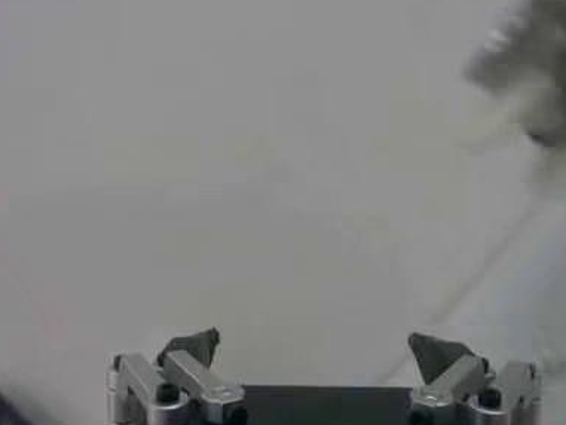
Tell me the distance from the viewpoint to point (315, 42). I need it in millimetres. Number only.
683
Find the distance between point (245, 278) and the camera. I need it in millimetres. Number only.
716
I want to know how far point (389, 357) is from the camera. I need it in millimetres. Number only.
697
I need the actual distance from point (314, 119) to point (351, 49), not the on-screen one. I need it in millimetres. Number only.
108
